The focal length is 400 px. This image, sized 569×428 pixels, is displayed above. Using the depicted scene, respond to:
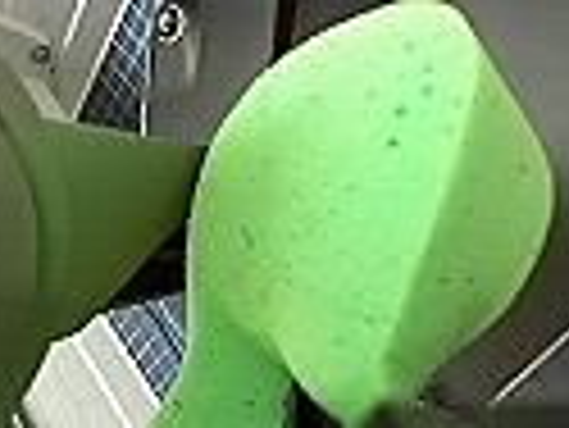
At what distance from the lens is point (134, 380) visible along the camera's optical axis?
1.072m

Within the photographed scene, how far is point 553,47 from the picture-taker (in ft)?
1.176

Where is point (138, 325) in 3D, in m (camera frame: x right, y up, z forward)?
(-0.399, -0.306, 1.063)

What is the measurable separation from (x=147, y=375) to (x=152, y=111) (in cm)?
79.0

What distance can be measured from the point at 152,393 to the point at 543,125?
108.3 centimetres

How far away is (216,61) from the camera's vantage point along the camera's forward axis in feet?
1.777

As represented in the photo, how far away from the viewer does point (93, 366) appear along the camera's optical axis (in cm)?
104.4

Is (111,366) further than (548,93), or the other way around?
(111,366)

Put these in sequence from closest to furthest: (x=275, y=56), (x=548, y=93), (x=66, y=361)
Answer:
(x=548, y=93) < (x=275, y=56) < (x=66, y=361)

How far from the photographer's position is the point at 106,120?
3.589 feet

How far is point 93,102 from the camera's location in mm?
1119

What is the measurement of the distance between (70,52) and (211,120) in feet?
2.535

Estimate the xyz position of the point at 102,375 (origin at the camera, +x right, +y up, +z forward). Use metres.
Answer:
(-0.492, -0.437, 1.041)

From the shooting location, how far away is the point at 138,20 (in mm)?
988

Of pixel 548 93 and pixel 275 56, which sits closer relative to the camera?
pixel 548 93

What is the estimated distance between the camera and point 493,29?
37.9 centimetres

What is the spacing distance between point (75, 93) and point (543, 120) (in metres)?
1.156

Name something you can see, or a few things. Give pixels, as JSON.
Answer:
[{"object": "small bright green foam sponge", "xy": [370, 216]}]
